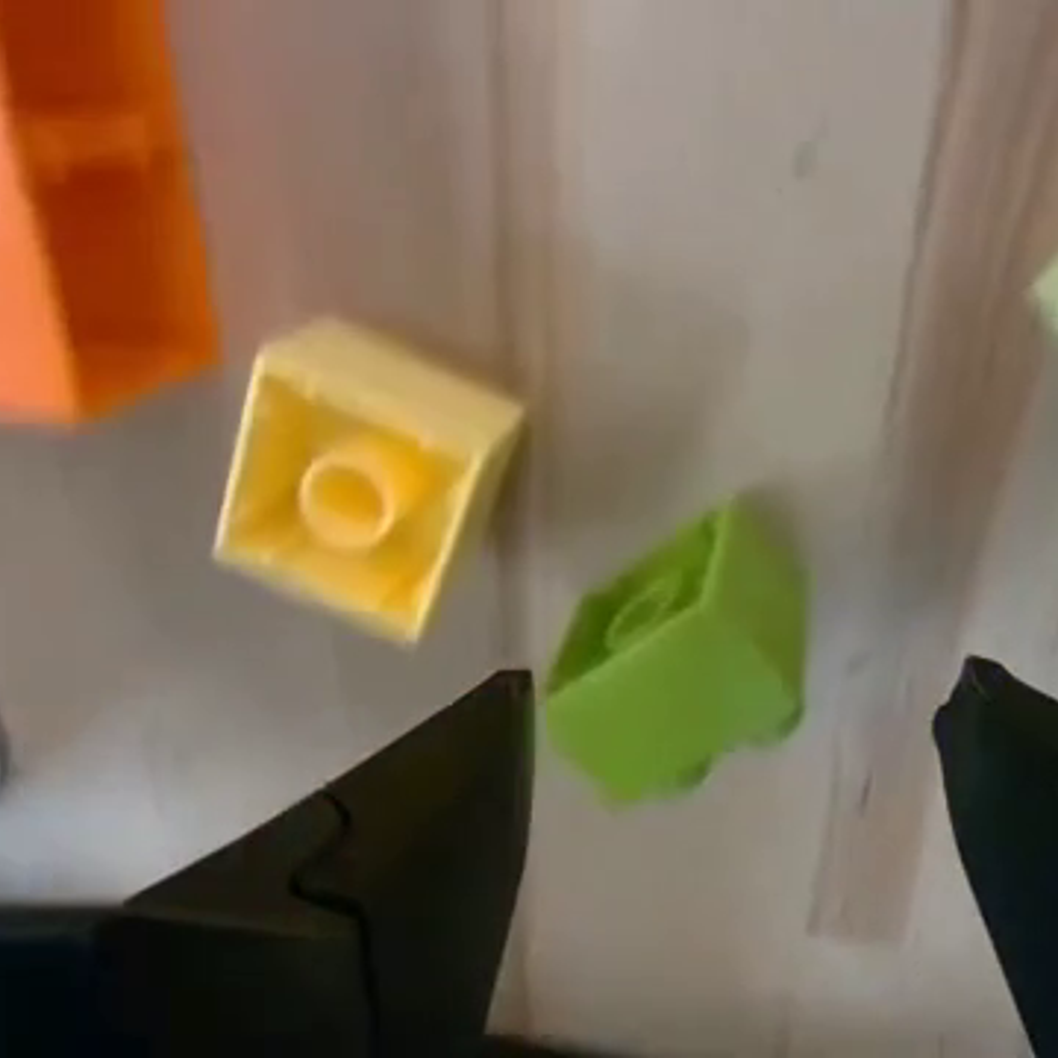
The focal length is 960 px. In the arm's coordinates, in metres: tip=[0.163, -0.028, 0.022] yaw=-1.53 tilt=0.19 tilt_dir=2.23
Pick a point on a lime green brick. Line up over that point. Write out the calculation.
Lime green brick: at (677, 674)
Spot straight below the gripper: (742, 665)
Offset right in the image ≈ -0.008 m
Offset up in the image ≈ -0.002 m
Image right, in the arm's axes = (cos(yaw), sin(yaw)) = (cos(-1.53), sin(-1.53)) = (0.041, -0.999)
Image up, in the arm's axes = (-sin(yaw), cos(yaw)) = (0.999, 0.041)
Move = offset right × image right + offset up × image up = -0.008 × (0.041, -0.999) + (-0.002) × (0.999, 0.041) = (-0.002, 0.008) m
Target = tip + move = (0.163, -0.028) + (-0.002, 0.008) = (0.161, -0.020) m
Length of the move = √((-0.002)² + 0.008²) = 0.008 m
Already lined up (within 0.02 m)? 0.008 < 0.02, so yes
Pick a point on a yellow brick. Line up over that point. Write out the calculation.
Yellow brick: at (377, 439)
Spot straight below the gripper: (742, 665)
Offset right in the image ≈ -0.050 m
Offset up in the image ≈ 0.022 m
Image right, in the arm's axes = (cos(yaw), sin(yaw)) = (cos(-1.53), sin(-1.53)) = (0.041, -0.999)
Image up, in the arm's axes = (-sin(yaw), cos(yaw)) = (0.999, 0.041)
Move = offset right × image right + offset up × image up = -0.050 × (0.041, -0.999) + 0.022 × (0.999, 0.041) = (0.020, 0.051) m
Target = tip + move = (0.163, -0.028) + (0.020, 0.051) = (0.183, 0.023) m
Length of the move = √(0.020² + 0.051²) = 0.055 m
Already lined up (within 0.02 m)? 0.055 ≥ 0.02, so no
